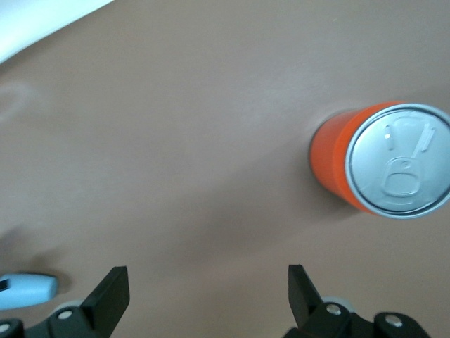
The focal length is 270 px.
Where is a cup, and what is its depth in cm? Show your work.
Position in the image: (24, 290)
Endpoints: (29, 273), (29, 306)
Apparent span = 306 - 273 = 33 px
True span: about 7.6 cm
Depth = focal length * true span / apparent span = 270 * 7.6 / 33 = 62.2 cm
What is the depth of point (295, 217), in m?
0.609
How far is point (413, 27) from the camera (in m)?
0.539
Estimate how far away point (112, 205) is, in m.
0.644
